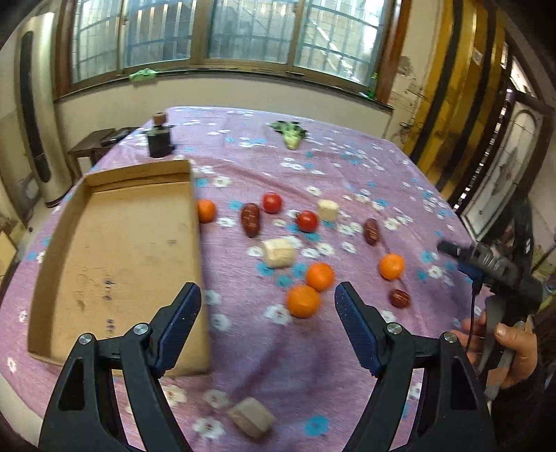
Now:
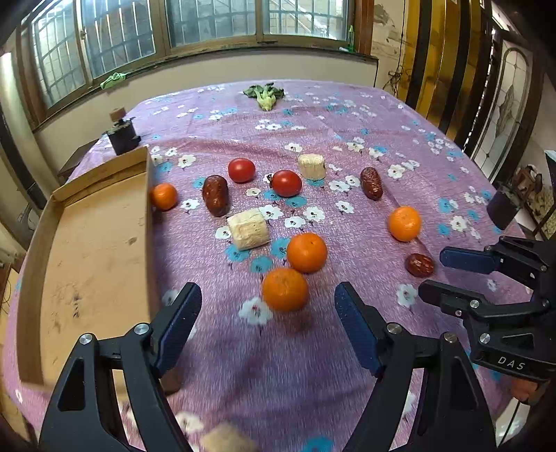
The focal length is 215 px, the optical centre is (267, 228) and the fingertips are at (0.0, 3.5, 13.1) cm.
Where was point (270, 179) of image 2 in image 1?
[298, 216]
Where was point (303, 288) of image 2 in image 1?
[316, 302]
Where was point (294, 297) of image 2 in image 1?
[309, 308]
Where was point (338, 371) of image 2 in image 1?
[337, 365]
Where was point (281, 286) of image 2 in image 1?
[302, 298]
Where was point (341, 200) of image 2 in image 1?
[346, 241]
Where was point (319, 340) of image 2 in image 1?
[324, 341]
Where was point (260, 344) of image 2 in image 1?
[282, 340]
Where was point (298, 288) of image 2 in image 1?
[312, 301]
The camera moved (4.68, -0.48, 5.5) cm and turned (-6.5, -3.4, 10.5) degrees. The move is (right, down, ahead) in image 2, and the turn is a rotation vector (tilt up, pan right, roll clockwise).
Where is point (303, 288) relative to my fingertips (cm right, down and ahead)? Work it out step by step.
In image 1: (316, 302)
Lens distortion: too large to triangulate
Estimated depth ≈ 14.7 cm
Right of the camera ≈ 2.6 cm
Down from the camera ≈ 4.3 cm
Offset = (right, down, depth) - fingertips = (2.6, 4.3, 14.7) - (0.0, 3.5, 13.1) = (2.6, 0.8, 1.6) cm
Between the fingers? maybe
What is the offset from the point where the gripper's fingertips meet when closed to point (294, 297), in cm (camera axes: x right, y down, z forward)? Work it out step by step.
In image 1: (309, 308)
Lens distortion: too large to triangulate
Estimated depth ≈ 14.3 cm
Right of the camera ≈ 1.9 cm
Down from the camera ≈ 4.8 cm
Offset = (right, down, depth) - fingertips = (1.9, 4.8, 14.3) - (0.0, 3.5, 13.1) = (1.9, 1.3, 1.2) cm
Between the fingers? maybe
